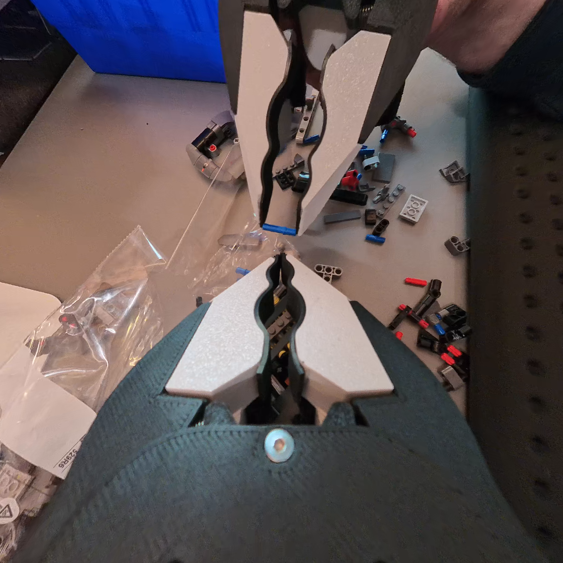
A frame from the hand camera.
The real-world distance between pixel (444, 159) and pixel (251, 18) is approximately 207 mm.
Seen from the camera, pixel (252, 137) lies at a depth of 135 mm.
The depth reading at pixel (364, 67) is 107 mm.
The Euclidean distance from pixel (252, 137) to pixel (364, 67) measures 63 mm.
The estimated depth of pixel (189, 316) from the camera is 88 mm.
